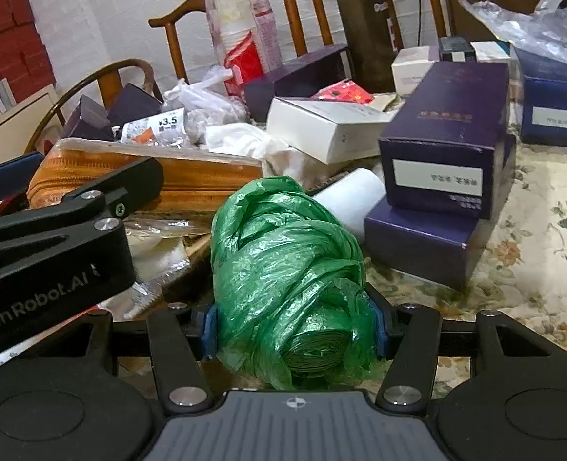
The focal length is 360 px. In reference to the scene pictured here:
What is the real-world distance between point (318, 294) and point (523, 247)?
15.6 centimetres

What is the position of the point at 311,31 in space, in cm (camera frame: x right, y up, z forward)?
(10.0, 73.4, 121.4)

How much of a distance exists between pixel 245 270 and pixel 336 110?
7.23 inches

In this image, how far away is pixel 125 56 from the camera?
53.26 inches

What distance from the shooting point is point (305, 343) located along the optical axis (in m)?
0.101

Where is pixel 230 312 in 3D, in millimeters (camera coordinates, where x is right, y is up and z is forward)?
(-16, -25, 108)

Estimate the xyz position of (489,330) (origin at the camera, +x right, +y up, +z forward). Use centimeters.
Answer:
(5.0, -2.5, 7.7)

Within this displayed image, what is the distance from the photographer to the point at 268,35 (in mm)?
453

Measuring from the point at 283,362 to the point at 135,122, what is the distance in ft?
1.270

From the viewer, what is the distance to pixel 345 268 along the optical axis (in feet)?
0.377

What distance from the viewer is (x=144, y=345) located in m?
0.089

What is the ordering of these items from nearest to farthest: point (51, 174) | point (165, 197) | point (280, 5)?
1. point (51, 174)
2. point (165, 197)
3. point (280, 5)

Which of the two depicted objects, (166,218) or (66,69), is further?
(66,69)

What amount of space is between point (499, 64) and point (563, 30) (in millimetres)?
134

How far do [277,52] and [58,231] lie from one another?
46.7cm

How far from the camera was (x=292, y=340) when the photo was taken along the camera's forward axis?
0.329 ft

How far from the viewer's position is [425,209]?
0.181 m

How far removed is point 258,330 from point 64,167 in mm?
100

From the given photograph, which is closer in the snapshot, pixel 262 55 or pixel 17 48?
pixel 262 55

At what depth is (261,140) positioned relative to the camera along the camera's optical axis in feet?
0.876

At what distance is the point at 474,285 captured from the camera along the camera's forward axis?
18.0cm

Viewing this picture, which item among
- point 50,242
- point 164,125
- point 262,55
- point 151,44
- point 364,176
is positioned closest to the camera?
point 50,242

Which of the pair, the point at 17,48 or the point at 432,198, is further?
the point at 17,48
